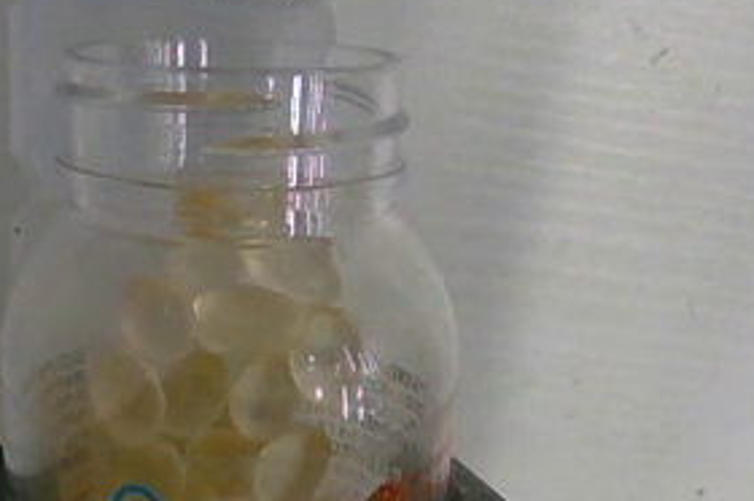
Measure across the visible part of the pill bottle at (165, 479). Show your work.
Actual size ≈ 4.5 cm
Endpoints: (14, 479), (445, 479)
Apparent size = 445 - 14 = 431 px
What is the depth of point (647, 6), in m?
0.148
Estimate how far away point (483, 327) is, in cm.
17.7
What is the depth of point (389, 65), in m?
0.145
